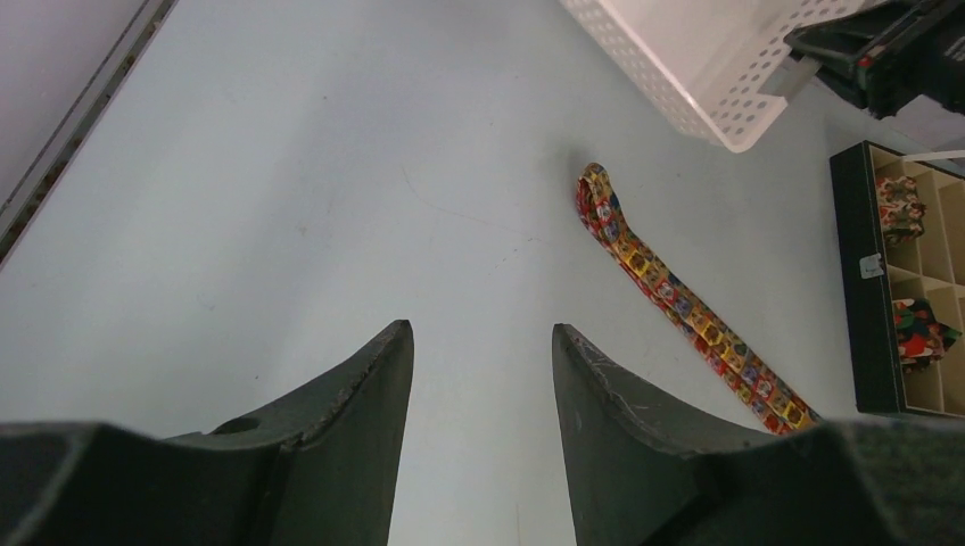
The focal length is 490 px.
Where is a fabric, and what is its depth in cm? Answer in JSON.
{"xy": [926, 338], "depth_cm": 52.8}
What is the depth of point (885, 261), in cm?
56.4
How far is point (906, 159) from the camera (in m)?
0.627
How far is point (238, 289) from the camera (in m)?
0.379
